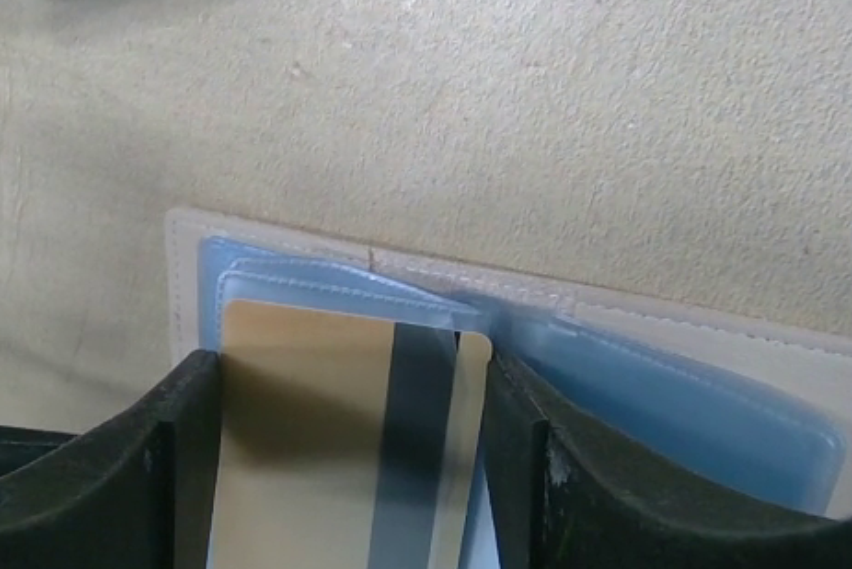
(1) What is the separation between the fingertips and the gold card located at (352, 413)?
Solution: 0.4 in
